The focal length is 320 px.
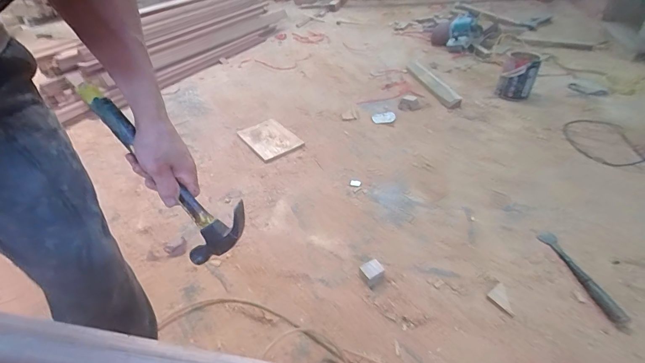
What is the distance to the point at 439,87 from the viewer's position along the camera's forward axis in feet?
5.73

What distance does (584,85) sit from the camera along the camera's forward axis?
1.45 metres

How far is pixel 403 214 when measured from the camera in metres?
1.12

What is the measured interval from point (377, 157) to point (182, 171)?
103.2 centimetres

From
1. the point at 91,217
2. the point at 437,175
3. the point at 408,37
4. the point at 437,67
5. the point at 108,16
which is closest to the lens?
the point at 108,16

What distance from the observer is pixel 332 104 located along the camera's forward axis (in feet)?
5.96

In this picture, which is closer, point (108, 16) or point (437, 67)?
point (108, 16)

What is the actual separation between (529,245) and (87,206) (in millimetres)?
1063

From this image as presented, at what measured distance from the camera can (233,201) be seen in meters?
1.25

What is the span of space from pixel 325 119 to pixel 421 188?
2.233ft

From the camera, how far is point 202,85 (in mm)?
2014

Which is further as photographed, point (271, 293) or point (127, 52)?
point (271, 293)

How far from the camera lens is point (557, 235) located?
960 millimetres

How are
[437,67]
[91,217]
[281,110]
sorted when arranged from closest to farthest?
[91,217] → [281,110] → [437,67]

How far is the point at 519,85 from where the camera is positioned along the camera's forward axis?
4.944 ft

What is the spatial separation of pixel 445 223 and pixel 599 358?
484 mm

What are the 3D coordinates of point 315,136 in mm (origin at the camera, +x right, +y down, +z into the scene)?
(-33, -215, 1545)

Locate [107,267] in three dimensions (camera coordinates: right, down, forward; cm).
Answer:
(-33.1, 13.2, 50.2)

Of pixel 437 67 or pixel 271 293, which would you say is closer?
pixel 271 293

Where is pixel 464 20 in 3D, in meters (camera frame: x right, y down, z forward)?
(0.940, -1.062, 2.151)

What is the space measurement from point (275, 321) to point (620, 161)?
1257mm

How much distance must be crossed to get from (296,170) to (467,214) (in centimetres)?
67.6

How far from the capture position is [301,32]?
2666mm
